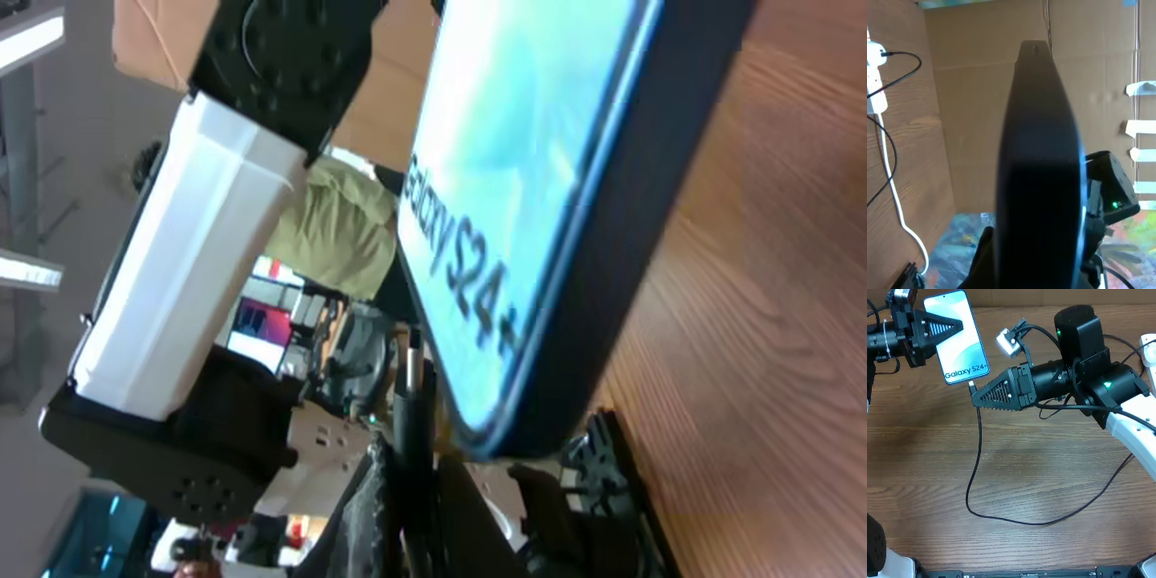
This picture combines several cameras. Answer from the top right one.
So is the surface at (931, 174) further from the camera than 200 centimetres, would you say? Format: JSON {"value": false}
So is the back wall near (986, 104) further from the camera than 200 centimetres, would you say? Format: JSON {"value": false}
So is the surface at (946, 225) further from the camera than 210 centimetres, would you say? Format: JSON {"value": false}
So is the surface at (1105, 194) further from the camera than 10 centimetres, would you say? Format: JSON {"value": true}
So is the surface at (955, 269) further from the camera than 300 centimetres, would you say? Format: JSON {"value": false}
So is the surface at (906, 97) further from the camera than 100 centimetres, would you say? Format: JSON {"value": false}
